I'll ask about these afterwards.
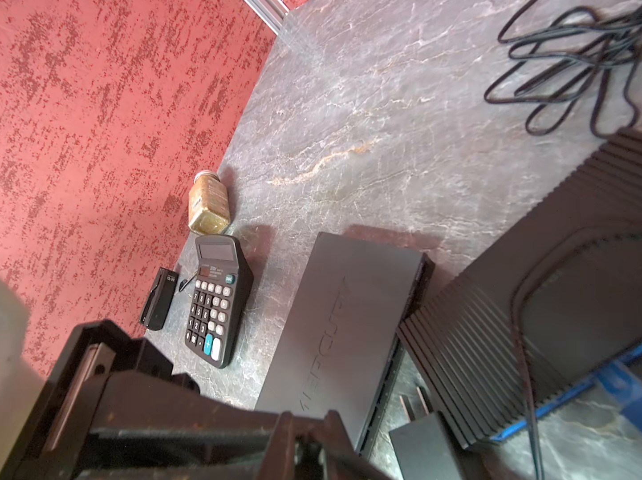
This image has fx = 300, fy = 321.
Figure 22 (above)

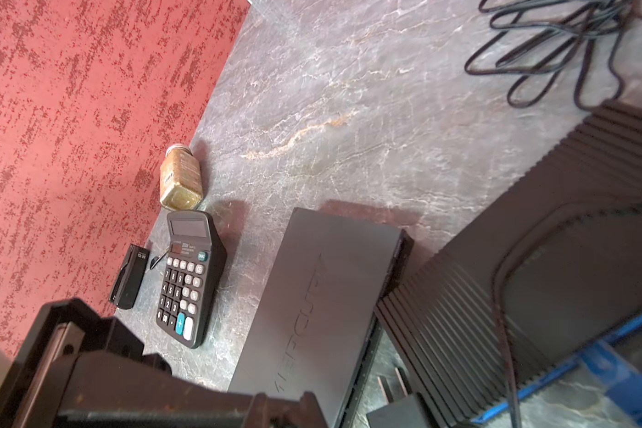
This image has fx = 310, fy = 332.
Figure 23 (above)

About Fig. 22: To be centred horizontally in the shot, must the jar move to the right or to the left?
Right.
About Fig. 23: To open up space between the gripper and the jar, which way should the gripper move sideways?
Right.
